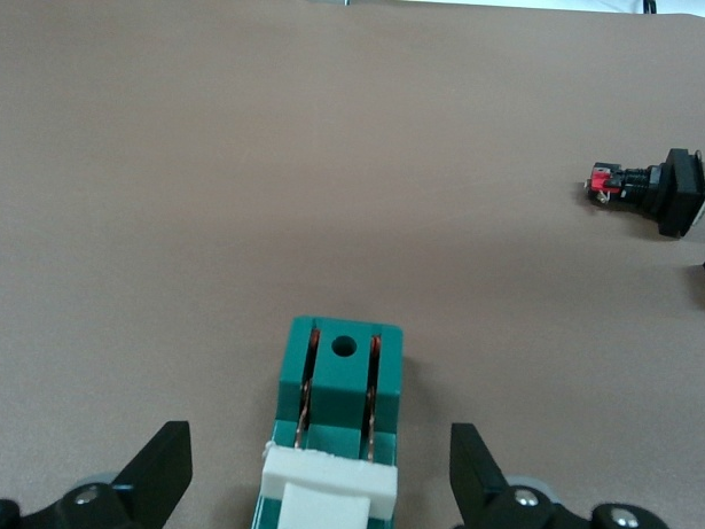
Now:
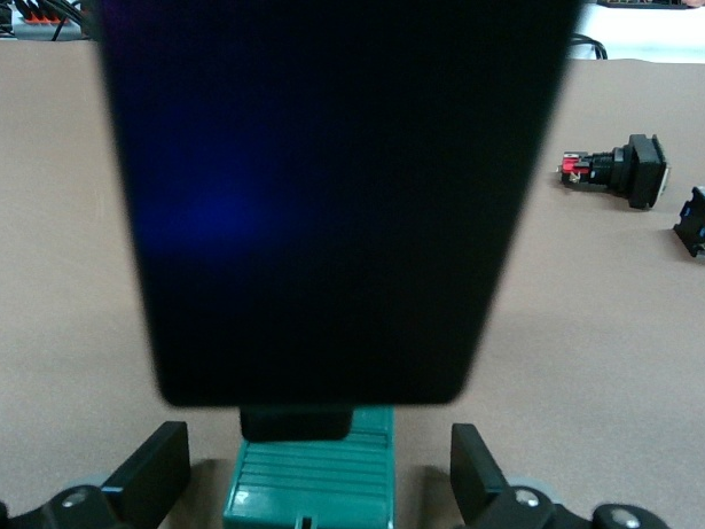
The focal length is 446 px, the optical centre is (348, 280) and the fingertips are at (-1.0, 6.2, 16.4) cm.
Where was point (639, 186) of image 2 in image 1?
[673, 212]
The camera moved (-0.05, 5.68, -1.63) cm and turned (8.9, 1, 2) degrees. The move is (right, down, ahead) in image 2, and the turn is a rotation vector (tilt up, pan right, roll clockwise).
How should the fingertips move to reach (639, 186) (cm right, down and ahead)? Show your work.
In image 1: (673, 212)
Lens distortion: small
With the camera's turn undone = (673, 212) rotated by (-8.9, -1, -2) degrees = (656, 271)
Disparity in y = 271 - 186 = 85 px
Pixels from centre = 271 - 280 = -9 px
Depth = (focal length × move down - pixels from centre × move ahead) / disparity = (446 × 5.68 - (-9) × (-1.63)) / 85 = (2533.28 - 14.67) / 85 = 2518.61 / 85 = 29.6 cm
Right of the camera ≈ 19.5 cm
Down from the camera ≈ -6.3 cm
Offset = (right, down, depth) - fingertips = (19.5, -6.3, 29.6) - (-1.0, 6.2, 16.4) = (20.5, -12.5, 13.2) cm
Between the fingers? no
